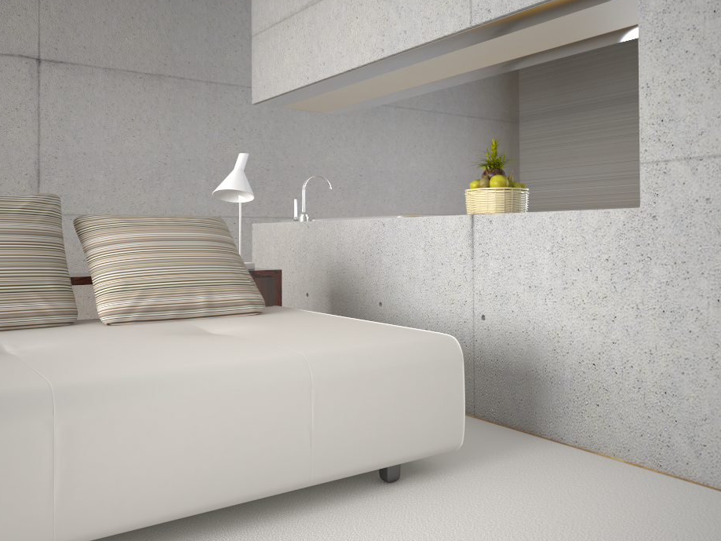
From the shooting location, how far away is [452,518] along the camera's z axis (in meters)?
2.27

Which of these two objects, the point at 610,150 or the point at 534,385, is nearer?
the point at 534,385

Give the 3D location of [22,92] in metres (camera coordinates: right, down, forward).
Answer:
(-2.63, -1.38, 5.35)

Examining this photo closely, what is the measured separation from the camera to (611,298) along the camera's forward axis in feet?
9.29

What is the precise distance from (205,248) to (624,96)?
219 inches

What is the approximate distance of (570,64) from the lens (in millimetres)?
7850

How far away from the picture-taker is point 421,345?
2583 millimetres

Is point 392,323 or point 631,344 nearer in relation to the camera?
point 631,344

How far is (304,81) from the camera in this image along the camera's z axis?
480cm

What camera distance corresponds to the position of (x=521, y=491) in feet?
8.19

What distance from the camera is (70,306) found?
308 centimetres

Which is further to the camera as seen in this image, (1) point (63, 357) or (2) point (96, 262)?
(2) point (96, 262)

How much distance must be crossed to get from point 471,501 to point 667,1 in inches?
77.9

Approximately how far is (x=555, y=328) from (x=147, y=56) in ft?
14.5

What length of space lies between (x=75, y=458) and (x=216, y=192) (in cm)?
239

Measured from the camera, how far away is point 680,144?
2551 mm

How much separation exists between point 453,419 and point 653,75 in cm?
153

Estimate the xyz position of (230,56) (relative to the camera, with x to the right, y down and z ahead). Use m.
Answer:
(-1.20, -1.97, 6.31)

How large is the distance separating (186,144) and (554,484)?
15.1ft

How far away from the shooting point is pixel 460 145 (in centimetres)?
798

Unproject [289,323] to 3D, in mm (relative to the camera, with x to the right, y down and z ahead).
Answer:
(-315, 234, 3094)

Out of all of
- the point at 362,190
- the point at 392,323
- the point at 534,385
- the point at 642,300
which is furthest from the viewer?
the point at 362,190

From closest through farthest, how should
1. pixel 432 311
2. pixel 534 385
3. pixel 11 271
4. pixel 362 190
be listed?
1. pixel 11 271
2. pixel 534 385
3. pixel 432 311
4. pixel 362 190
